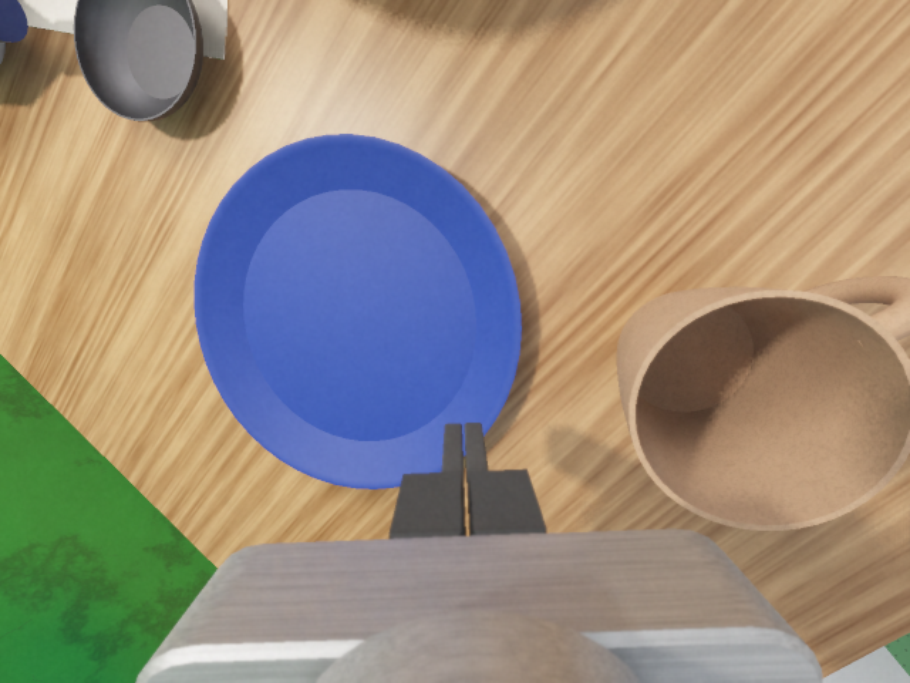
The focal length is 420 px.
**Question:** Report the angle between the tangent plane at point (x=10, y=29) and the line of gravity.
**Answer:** around 0°

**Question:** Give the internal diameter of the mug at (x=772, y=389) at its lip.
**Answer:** around 7 centimetres

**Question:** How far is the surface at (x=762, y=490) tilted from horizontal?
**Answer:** around 87°

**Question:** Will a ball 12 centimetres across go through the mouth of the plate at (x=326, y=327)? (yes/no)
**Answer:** yes

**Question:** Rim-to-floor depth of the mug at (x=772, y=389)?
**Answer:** around 9 centimetres

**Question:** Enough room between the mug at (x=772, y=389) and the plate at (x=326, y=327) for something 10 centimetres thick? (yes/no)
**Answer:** no

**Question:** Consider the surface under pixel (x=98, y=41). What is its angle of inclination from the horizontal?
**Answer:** around 45°

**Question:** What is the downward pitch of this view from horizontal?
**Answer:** around 72°

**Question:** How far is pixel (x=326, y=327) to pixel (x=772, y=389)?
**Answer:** around 23 centimetres

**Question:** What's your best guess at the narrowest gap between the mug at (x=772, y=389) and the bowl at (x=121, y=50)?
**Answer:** around 26 centimetres

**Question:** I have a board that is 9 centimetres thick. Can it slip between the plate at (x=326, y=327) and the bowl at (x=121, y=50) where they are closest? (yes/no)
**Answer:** no

